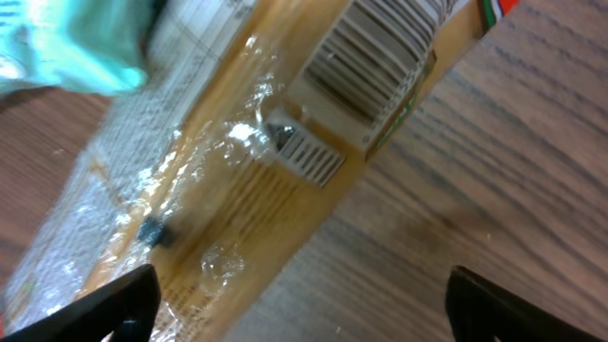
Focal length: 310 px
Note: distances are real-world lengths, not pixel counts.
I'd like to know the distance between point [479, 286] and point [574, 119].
About 69mm
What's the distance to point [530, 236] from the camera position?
About 112mm
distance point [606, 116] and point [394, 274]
About 89mm
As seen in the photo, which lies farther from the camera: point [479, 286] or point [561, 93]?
Point [561, 93]
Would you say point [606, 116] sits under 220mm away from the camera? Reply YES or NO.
YES
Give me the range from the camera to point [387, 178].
About 114mm
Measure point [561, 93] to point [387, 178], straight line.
About 62mm
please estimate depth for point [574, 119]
About 101mm
